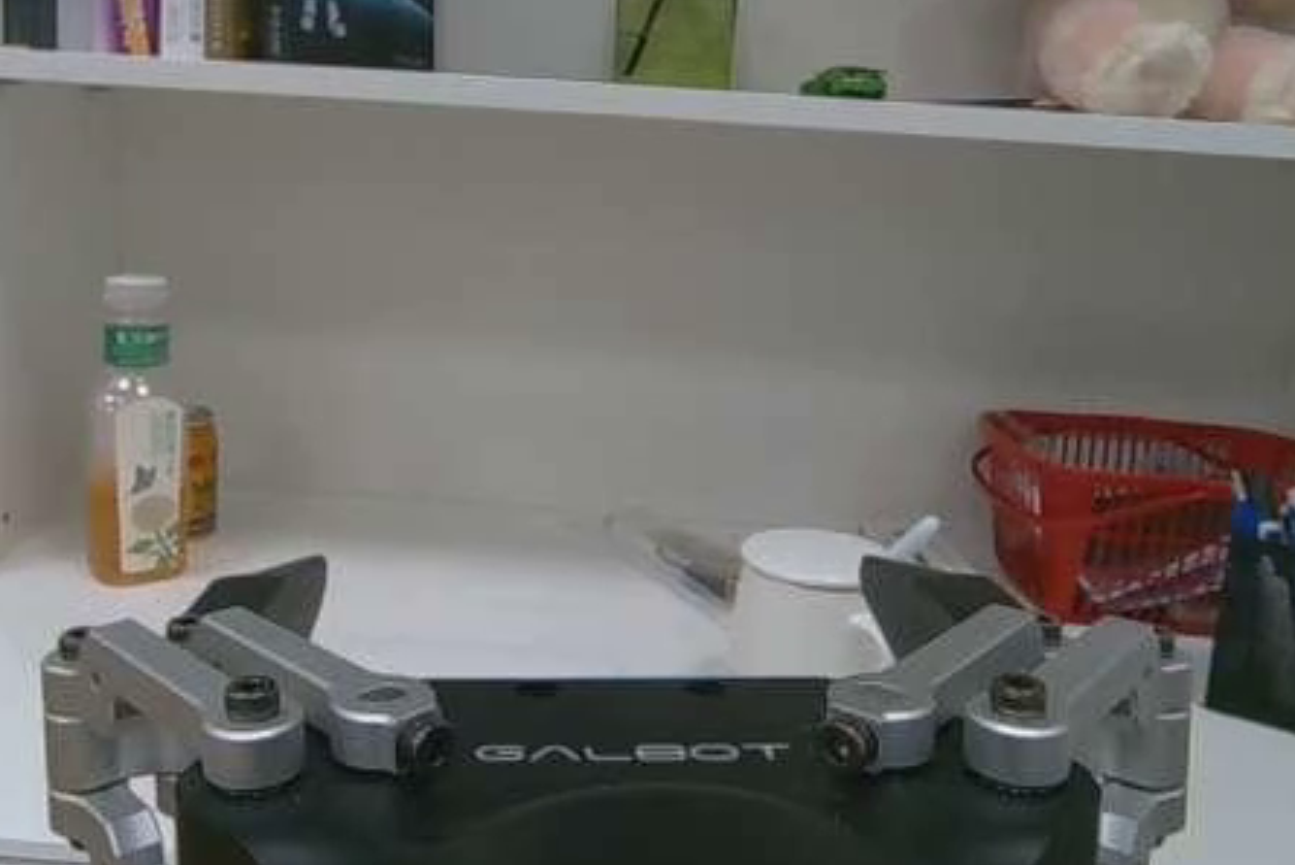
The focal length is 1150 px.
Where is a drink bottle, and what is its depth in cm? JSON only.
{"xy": [132, 441], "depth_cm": 71.5}
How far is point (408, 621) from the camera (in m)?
0.71
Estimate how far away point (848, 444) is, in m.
0.91
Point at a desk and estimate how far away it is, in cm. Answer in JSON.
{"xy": [606, 601], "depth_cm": 76.4}
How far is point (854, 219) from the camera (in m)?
0.88
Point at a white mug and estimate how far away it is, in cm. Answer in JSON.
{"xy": [801, 601], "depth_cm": 57.5}
